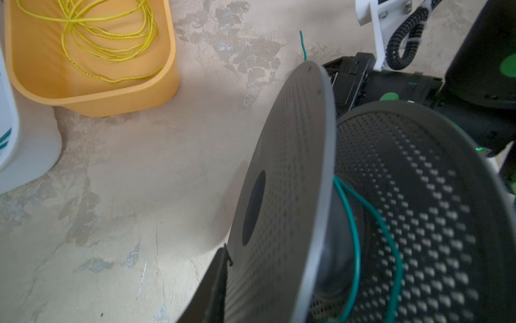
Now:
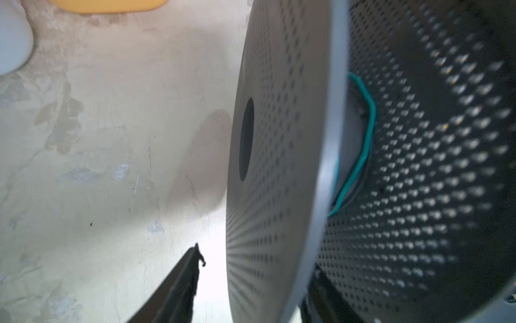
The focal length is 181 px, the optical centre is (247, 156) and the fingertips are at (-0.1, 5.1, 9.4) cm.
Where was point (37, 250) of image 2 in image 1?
out of view
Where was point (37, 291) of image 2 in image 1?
out of view
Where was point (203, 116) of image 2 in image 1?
[206, 199]
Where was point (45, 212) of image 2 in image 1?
[61, 304]
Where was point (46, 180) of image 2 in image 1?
[65, 272]
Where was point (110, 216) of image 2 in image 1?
[120, 305]
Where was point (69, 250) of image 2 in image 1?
out of view
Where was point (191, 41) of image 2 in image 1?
[195, 127]
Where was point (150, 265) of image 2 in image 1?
out of view
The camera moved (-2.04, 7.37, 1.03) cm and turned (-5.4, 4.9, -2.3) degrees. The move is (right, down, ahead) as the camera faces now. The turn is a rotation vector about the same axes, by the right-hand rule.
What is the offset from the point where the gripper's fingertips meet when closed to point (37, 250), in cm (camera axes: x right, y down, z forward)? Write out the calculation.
Match in image 1: out of view, so can't triangulate
Depth by eye ≈ 18.3 cm
Right of the camera ≈ -21.3 cm
Down from the camera ≈ 9.1 cm
From the fingertips = (right, down, depth) − fingertips = (-21.3, 9.1, 18.3) − (-0.1, 5.1, 9.4) = (-21.2, 4.0, 8.9) cm
If I closed now, would that point be between the fingertips? no
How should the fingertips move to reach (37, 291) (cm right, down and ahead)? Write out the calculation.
Match in image 1: out of view, so can't triangulate
Depth by eye ≈ 18.0 cm
Right of the camera ≈ -21.0 cm
Down from the camera ≈ 12.7 cm
From the fingertips = (right, down, depth) − fingertips = (-21.0, 12.7, 18.0) − (-0.1, 5.1, 9.4) = (-20.9, 7.6, 8.6) cm
If I closed now, would that point be between the fingertips? no
